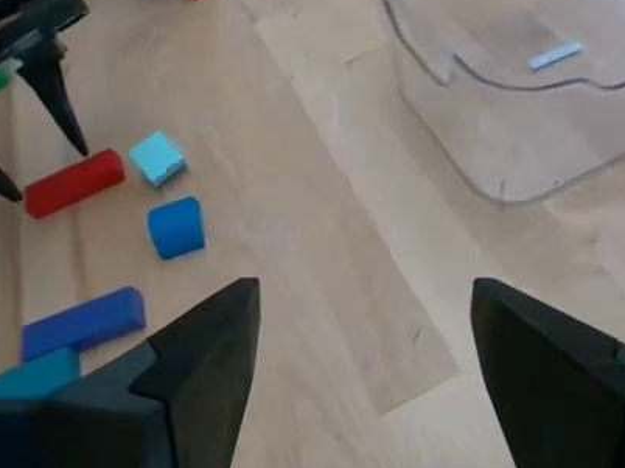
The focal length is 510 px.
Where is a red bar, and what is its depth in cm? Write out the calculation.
Pixel: (86, 178)
Edge pixels: (26, 206), (120, 162)
Size in the image = sqrt((120 - 26)**2 + (206 - 162)**2) = 104 px
Physical size ~ 8.0 cm
Depth = focal length * physical size / size in the image = 510 * 8.0 / 104 = 39.2 cm
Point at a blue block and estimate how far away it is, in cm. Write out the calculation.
Pixel: (100, 321)
Edge pixels: (22, 349), (141, 304)
Size in the image = sqrt((141 - 22)**2 + (349 - 304)**2) = 127 px
Physical size ~ 7.8 cm
Depth = focal length * physical size / size in the image = 510 * 7.8 / 127 = 31.3 cm
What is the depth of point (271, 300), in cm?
30.4
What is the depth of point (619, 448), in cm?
6.2
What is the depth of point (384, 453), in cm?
24.6
